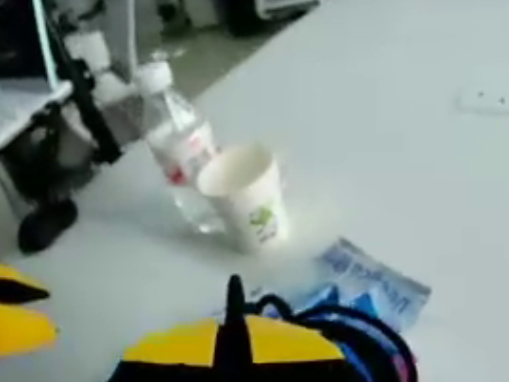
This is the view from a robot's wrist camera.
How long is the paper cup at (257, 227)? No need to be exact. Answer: Around 0.10 metres long.
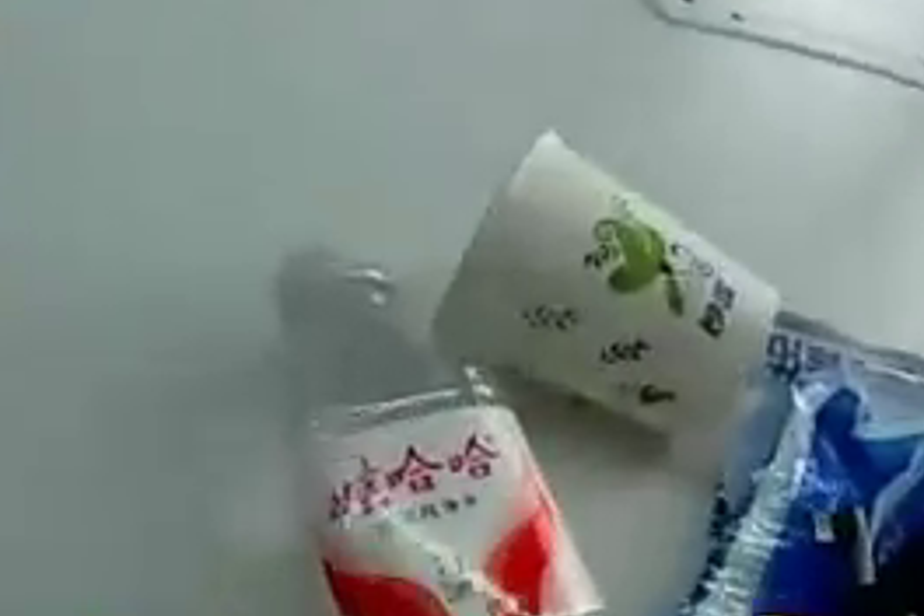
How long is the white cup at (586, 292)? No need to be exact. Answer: Around 0.08 metres long.
